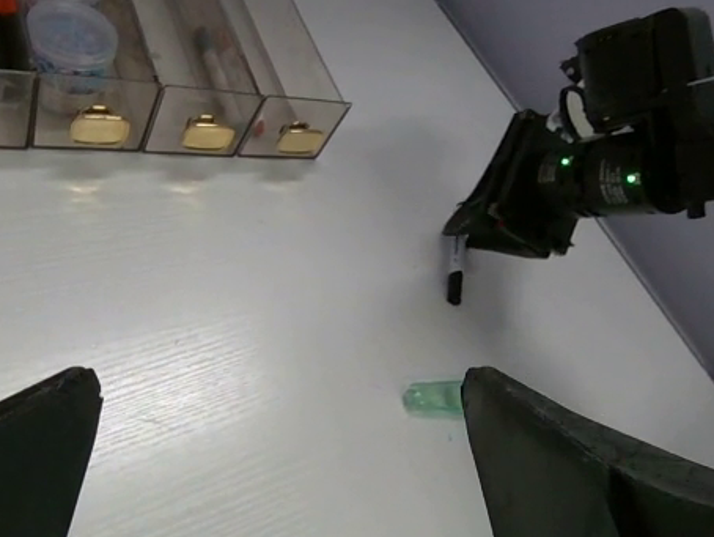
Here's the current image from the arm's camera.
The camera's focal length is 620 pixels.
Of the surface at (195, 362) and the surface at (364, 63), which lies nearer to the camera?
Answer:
Going with the surface at (195, 362).
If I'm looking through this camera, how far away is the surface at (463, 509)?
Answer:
About 41.9 cm from the camera.
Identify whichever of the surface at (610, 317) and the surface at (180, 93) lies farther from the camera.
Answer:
Looks like the surface at (610, 317).
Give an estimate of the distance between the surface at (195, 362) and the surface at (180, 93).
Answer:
They're about 18.5 cm apart.
